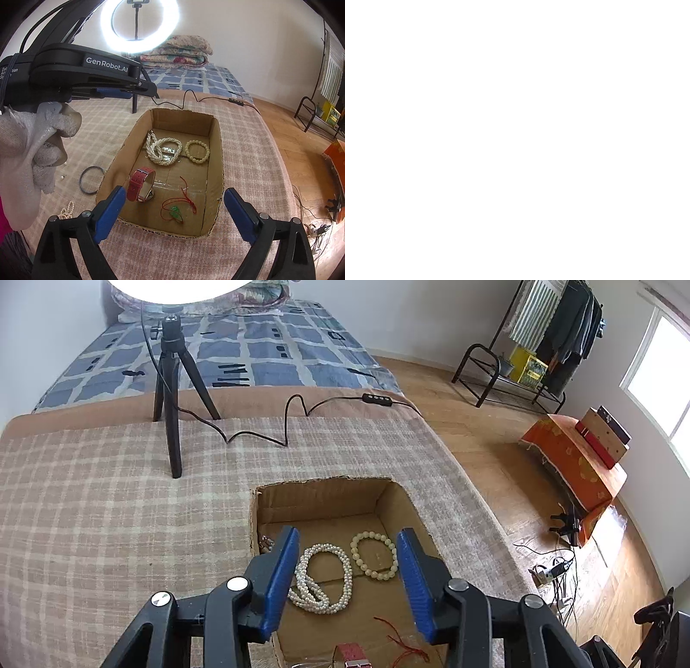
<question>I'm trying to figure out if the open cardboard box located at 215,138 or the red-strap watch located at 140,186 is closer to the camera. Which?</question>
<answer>red-strap watch</answer>
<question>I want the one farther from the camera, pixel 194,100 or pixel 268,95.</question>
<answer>pixel 268,95</answer>
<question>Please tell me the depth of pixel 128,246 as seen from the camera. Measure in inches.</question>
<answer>6.4</answer>
